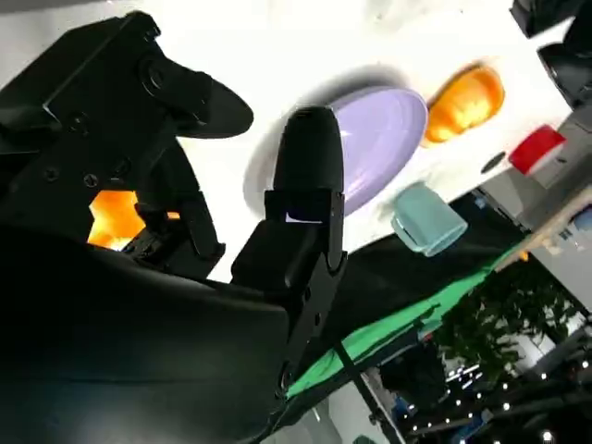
[INFO] the spot at 585,277 camera depth: 7.5 feet.
[INFO] lens-to-spot at 325,15 distance: 0.8 feet.
[INFO] depth at the spot at 433,314: 4.3 feet.
[INFO] the spot at 519,315 camera depth: 13.4 feet.
[INFO] Distance (the spot at 325,15, the spot at 433,314): 4.1 feet.
